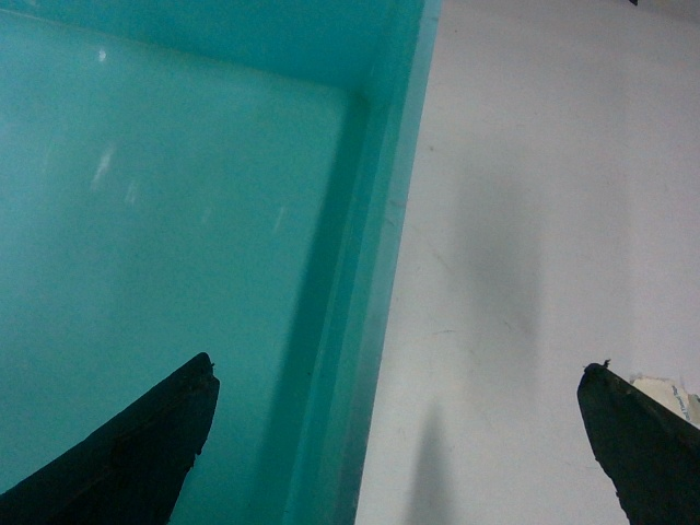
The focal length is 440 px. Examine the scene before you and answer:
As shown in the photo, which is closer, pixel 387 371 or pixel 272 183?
pixel 387 371

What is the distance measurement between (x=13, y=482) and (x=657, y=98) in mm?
335

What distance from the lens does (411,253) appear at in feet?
0.612

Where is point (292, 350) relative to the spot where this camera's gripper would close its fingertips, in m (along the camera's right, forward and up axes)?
(-0.034, 0.067, -0.008)

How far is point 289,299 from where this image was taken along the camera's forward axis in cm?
17.5

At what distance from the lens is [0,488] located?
14.1 centimetres

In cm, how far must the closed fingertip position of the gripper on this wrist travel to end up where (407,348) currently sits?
7.2

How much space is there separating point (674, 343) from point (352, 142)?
16.6 centimetres

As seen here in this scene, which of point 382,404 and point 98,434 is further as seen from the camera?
point 382,404

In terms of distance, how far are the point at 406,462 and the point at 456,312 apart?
61 mm

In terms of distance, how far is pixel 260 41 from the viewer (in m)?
0.193

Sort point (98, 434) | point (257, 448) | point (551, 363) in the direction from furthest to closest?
point (551, 363), point (257, 448), point (98, 434)

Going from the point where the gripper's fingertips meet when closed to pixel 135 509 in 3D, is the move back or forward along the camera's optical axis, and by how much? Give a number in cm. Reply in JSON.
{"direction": "back", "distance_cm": 2.8}

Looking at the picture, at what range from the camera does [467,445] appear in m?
0.162

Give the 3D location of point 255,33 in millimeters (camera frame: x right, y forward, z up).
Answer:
(-45, 190, 103)

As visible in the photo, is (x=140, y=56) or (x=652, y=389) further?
(x=140, y=56)

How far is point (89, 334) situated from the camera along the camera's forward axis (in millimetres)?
161

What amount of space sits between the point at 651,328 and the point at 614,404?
0.409ft

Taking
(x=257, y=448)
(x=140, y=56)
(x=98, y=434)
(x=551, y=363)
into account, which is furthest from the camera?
(x=140, y=56)

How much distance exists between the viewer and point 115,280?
0.168m

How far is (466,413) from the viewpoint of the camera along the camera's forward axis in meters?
0.166

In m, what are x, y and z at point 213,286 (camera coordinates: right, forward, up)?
(-0.057, 0.172, -0.006)

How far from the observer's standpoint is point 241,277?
0.175 m

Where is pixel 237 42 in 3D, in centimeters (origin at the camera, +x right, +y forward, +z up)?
(-5.4, 19.5, 10.2)

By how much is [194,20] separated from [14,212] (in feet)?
0.358

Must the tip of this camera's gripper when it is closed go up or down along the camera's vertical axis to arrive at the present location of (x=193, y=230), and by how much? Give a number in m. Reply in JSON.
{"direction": "up", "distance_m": 0.039}

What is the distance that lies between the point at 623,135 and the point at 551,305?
4.31 inches
